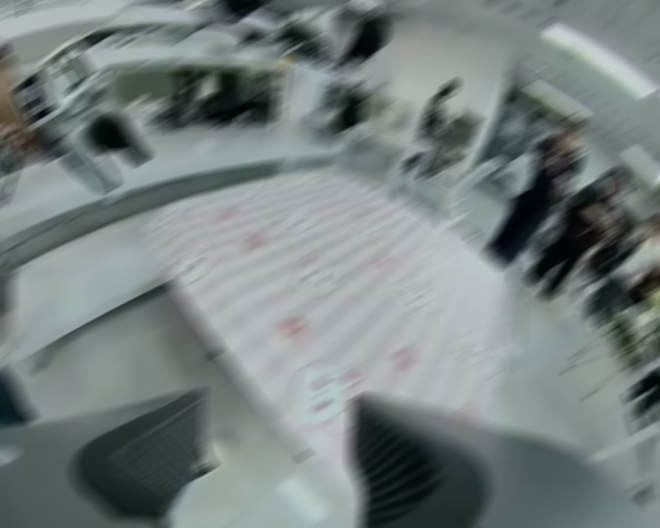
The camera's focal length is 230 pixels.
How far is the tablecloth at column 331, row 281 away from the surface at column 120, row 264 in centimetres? Approximately 102.0 cm
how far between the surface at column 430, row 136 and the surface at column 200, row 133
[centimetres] Approximately 353.3 cm
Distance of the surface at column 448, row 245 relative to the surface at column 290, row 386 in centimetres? Approximately 58.6 cm
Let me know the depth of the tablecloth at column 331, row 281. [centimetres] Approximately 40.5 cm
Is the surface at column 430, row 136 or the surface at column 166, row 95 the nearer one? The surface at column 166, row 95
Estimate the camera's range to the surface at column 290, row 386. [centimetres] Approximately 24.6 cm
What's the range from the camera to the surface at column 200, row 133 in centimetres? Approximately 105.6 cm
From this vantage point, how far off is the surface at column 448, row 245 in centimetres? Approximately 64.4 cm
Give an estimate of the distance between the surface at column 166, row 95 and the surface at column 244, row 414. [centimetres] Approximately 165.5 cm
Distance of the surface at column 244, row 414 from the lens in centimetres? Approximately 71.0 cm
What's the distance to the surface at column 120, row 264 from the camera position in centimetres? Approximately 79.1 cm
